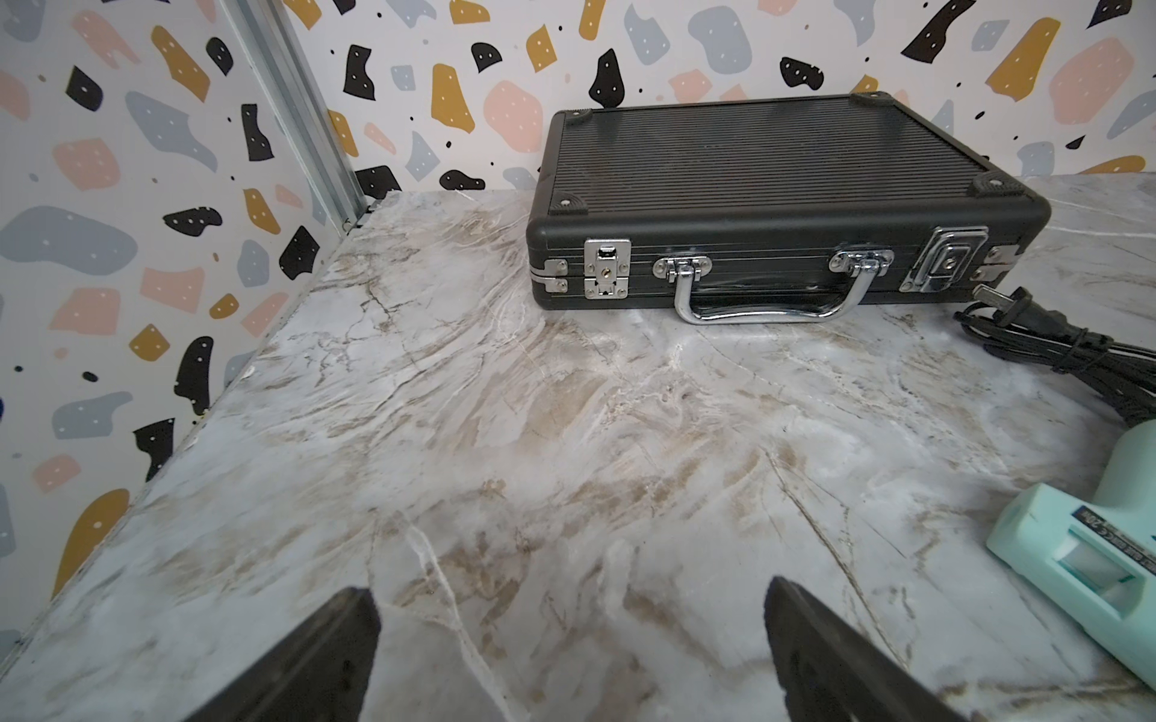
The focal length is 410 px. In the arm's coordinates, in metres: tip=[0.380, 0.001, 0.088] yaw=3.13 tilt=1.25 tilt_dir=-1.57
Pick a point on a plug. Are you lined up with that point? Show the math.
Plug: at (1013, 312)
Going straight down, the gripper lands at: (585, 679)
Gap right in the picture ≈ 0.234 m
Gap up in the picture ≈ 0.142 m
Picture right, in the arm's axes = (cos(yaw), sin(yaw)) = (cos(3.13), sin(3.13)) = (-1.000, 0.012)
Picture up, in the arm's axes = (-sin(yaw), cos(yaw)) = (-0.012, -1.000)
Move = gap right · picture right + gap up · picture up = 0.234 · (-1.000, 0.012) + 0.142 · (-0.012, -1.000) = (-0.236, -0.139) m
Target = tip + move = (0.380, 0.001) + (-0.236, -0.139) = (0.144, -0.138) m
Distance to move = √((-0.236)² + (-0.139)²) = 0.274 m
Lined up (within 0.02 m)? 0.274 ≥ 0.02, so no
